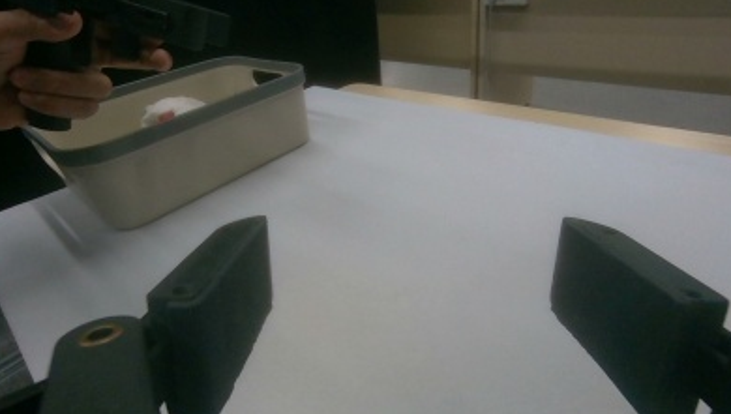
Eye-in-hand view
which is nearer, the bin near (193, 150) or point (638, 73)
bin near (193, 150)
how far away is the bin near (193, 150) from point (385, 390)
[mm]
297
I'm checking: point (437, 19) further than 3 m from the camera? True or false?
False
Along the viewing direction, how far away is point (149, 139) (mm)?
366
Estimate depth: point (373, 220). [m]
0.352
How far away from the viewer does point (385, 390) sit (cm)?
21.9
